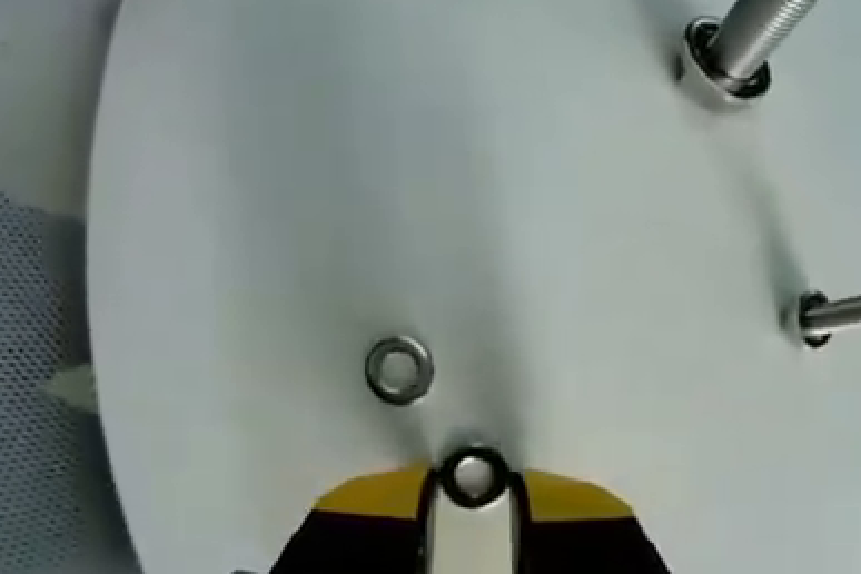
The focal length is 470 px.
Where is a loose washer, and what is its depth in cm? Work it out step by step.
Position in the image: (399, 368)
Edges: (400, 337), (400, 406)
Span in the image = 406 − 337 = 69 px
Physical span ≈ 1.9 cm
Distance from the camera = focal length × physical span ÷ span in the image = 470 × 1.9 ÷ 69 = 12.9 cm
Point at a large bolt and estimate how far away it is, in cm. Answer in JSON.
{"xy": [750, 27], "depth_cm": 10.6}
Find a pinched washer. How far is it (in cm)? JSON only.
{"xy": [472, 474], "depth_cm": 12.1}
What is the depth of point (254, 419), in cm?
12.6
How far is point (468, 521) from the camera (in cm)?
11.9
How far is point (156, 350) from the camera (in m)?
0.130
